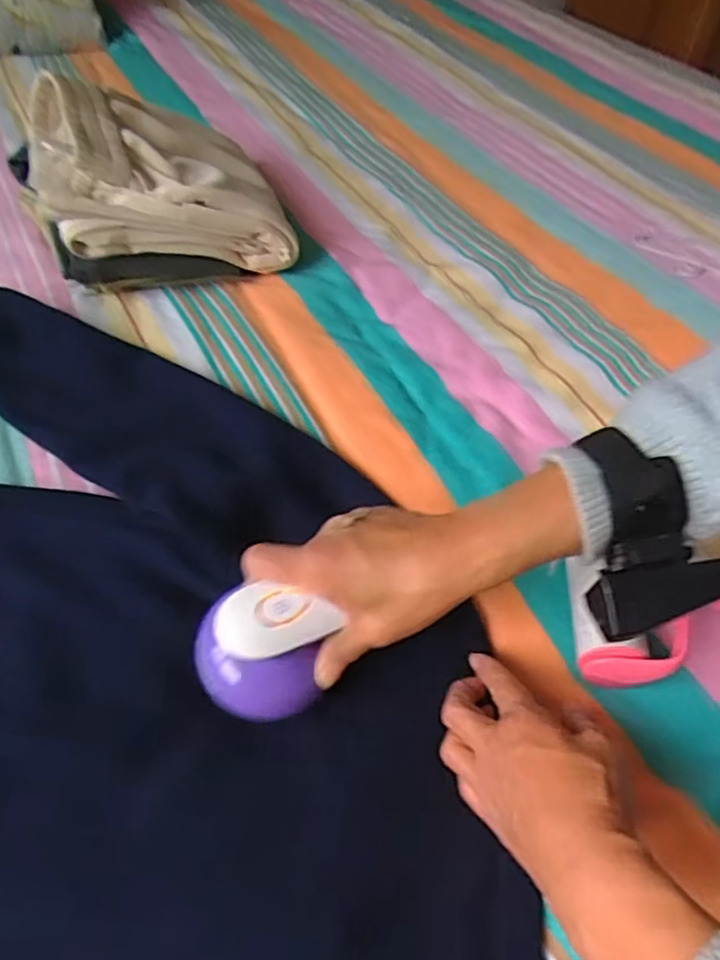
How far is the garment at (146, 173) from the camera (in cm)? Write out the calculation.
Opposite edges: (29, 187), (271, 187)
True span ≈ 23.9 cm
Apparent span = 271 − 29 = 242 px
Focal length ≈ 650 px
Depth = focal length × true span ÷ apparent span = 650 × 23.9 ÷ 242 = 64.2 cm
